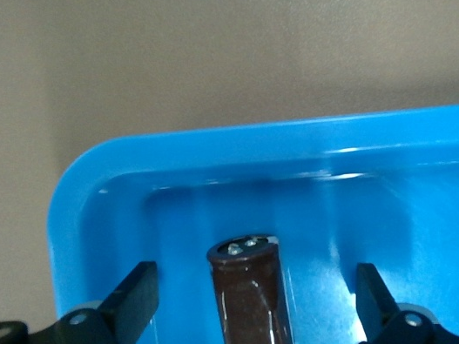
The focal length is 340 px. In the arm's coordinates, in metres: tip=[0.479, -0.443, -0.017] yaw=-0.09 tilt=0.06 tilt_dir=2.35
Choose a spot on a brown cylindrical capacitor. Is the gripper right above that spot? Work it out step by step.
Brown cylindrical capacitor: pixel (251, 317)
Going straight down, the gripper lands at: (256, 282)
Gap right in the picture ≈ 0.002 m
Gap up in the picture ≈ 0.002 m
Picture right, in the arm's axes = (cos(yaw), sin(yaw)) = (cos(-0.09), sin(-0.09)) = (0.996, -0.090)
Picture up, in the arm's axes = (-sin(yaw), cos(yaw)) = (0.090, 0.996)
Move = gap right · picture right + gap up · picture up = 0.002 · (0.996, -0.090) + 0.002 · (0.090, 0.996) = (0.002, 0.002) m
Goal = tip + move = (0.479, -0.443) + (0.002, 0.002) = (0.481, -0.441) m
Distance to move = √(0.002² + 0.002²) = 0.003 m
Lined up (within 0.02 m)? 0.003 < 0.02, so yes
